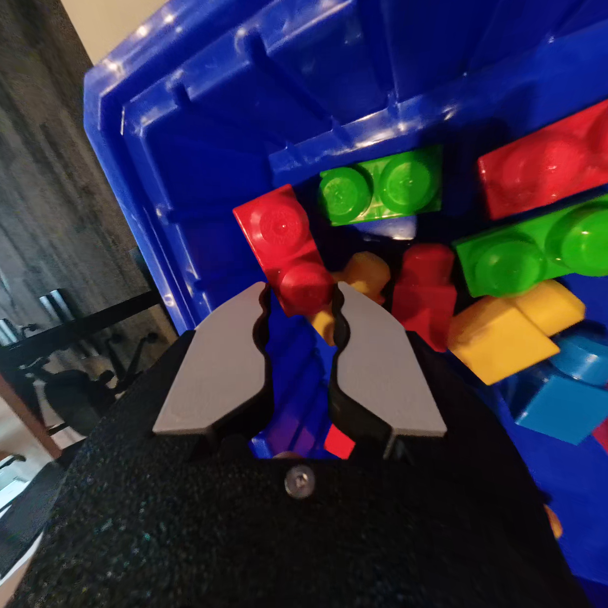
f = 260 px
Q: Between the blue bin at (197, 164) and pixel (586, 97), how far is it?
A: roughly 18.0 centimeters
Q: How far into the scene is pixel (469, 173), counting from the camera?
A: roughly 13.9 centimeters
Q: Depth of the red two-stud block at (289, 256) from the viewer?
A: roughly 12.4 centimeters
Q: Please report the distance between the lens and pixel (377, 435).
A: roughly 6.3 centimeters
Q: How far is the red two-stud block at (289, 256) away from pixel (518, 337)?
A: roughly 12.3 centimeters
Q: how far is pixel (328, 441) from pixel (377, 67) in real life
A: roughly 24.1 centimeters
